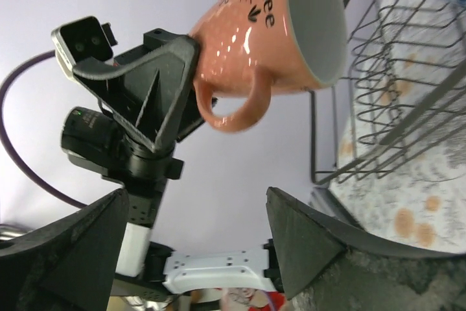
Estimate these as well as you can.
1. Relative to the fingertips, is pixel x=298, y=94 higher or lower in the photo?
higher
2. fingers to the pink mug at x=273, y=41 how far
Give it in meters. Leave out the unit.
0.082
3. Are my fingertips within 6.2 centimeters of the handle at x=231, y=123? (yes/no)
yes
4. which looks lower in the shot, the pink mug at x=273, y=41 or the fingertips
the fingertips
